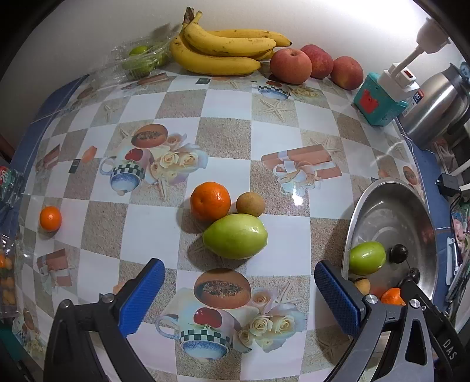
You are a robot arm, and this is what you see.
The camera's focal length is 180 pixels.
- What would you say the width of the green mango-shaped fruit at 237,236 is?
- About 4.8 cm across.
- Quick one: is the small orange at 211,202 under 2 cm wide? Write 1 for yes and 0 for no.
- 0
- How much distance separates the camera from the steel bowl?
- I'd say 19.3 cm.
